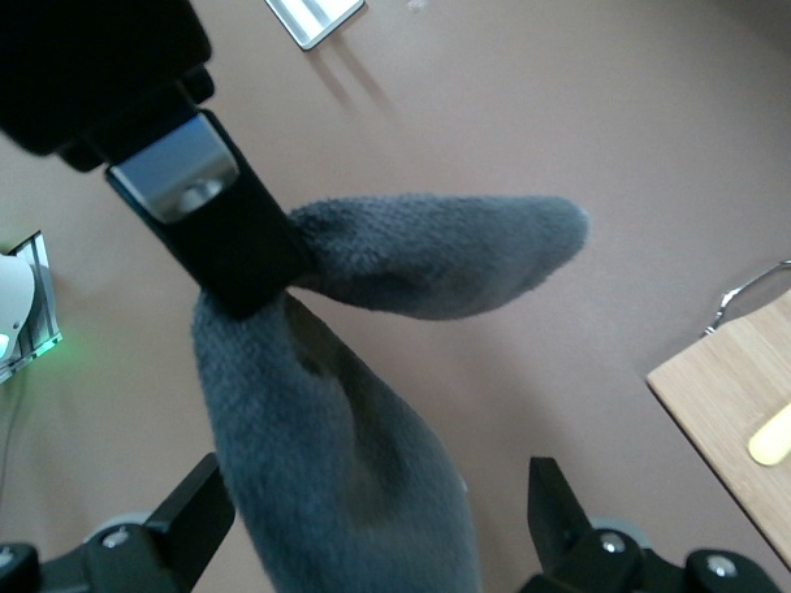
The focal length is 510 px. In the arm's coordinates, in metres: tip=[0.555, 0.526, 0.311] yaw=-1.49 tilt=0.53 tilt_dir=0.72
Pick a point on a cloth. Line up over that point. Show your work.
Cloth: at (340, 464)
Where the gripper would land: (386, 466)
Error right in the image ≈ 0.005 m (as if seen from straight overhead; perspective puts the point's pixel left of the landing spot)
Error up in the image ≈ 0.003 m
Image right, in the arm's axes = (cos(yaw), sin(yaw)) = (cos(-1.49), sin(-1.49)) = (0.081, -0.997)
Image up, in the arm's axes = (-sin(yaw), cos(yaw)) = (0.997, 0.081)
Move = error right * image right + error up * image up = 0.005 * (0.081, -0.997) + 0.003 * (0.997, 0.081) = (0.003, -0.005) m
Goal = tip + move = (0.555, 0.526) + (0.003, -0.005) = (0.558, 0.521) m
Distance to move = sqrt(0.003^2 + (-0.005)^2) = 0.006 m
Lined up before the move (within 0.02 m)? 0.006 < 0.02, so yes
